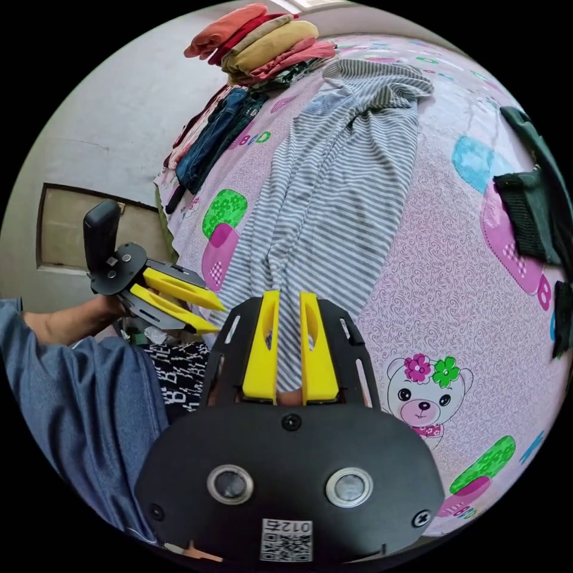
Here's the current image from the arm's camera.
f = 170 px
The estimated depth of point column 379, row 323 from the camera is 6.9 inches.
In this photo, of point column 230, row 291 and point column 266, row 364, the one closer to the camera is point column 266, row 364.
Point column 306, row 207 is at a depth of 9.2 inches.
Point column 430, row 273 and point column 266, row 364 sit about 7.6 inches from each other.
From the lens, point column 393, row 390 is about 6.0 inches away.
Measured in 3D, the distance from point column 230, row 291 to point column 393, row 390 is 11.8 inches.
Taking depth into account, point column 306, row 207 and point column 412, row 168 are 6.7 inches apart.
